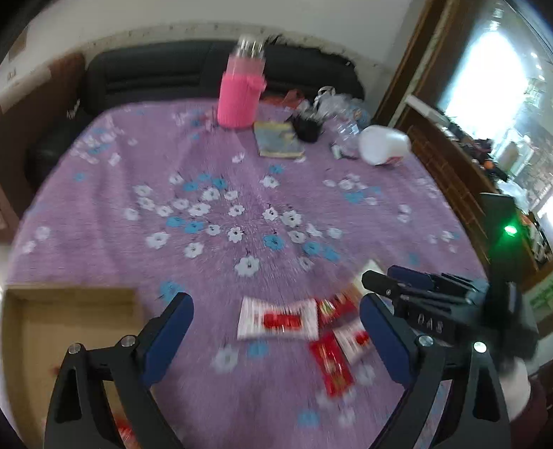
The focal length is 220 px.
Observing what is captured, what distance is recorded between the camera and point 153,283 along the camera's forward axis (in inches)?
7.48

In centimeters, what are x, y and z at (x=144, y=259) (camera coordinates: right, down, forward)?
(-14.2, 3.7, 20.1)

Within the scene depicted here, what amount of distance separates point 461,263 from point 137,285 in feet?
1.801

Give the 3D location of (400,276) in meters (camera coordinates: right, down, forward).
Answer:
(0.134, 0.054, 0.202)

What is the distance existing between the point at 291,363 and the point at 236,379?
55 millimetres

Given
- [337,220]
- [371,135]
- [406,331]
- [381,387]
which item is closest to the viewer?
[406,331]

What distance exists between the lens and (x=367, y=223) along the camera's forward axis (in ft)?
1.047

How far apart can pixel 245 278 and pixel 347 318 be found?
0.121 metres

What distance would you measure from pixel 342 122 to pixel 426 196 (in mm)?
265

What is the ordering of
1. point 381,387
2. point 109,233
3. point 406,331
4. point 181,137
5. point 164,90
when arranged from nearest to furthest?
point 406,331, point 381,387, point 109,233, point 181,137, point 164,90

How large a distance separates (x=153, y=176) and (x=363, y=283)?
0.305 metres

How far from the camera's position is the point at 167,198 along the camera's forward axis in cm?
25.7

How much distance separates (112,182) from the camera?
247mm

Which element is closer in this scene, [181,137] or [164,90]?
[181,137]

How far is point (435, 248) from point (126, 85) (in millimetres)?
1516

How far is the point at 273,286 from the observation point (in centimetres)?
22.2

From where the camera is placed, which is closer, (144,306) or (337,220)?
(144,306)

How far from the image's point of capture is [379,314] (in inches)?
3.36

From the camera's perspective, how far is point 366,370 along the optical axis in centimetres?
18.4

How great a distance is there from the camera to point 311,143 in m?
0.425

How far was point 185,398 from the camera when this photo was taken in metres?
0.133

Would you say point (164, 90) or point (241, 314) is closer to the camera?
point (241, 314)

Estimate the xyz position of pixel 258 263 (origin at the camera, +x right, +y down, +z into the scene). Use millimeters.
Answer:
(-20, 43, 234)
